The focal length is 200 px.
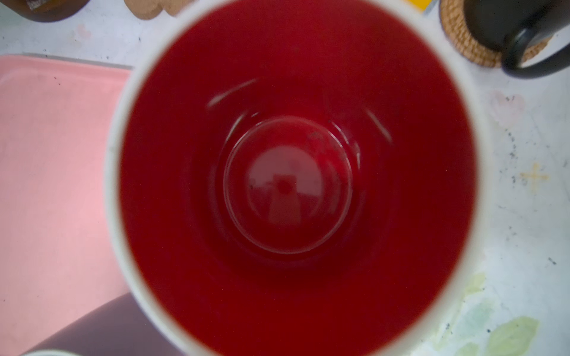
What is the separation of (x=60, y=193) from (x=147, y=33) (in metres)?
0.166

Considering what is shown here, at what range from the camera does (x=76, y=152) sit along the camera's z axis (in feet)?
0.622

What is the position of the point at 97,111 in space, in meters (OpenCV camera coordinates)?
(-0.173, -0.069, 0.190)

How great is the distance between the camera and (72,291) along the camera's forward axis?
0.187 m

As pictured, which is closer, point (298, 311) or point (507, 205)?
point (298, 311)

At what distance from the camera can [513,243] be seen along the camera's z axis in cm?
18.6

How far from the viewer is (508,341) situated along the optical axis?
18.4 centimetres

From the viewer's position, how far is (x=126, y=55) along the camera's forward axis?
0.194 meters

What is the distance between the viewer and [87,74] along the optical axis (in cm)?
18.8

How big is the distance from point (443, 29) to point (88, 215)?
0.375 meters

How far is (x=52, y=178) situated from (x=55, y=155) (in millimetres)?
21

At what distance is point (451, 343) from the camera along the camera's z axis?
18.5 centimetres

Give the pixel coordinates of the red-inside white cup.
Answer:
[289, 172]

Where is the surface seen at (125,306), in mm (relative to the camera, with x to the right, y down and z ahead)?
(-112, 80, 145)

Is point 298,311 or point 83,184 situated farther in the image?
point 83,184

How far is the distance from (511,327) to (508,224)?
3.52 inches

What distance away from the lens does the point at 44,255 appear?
188mm
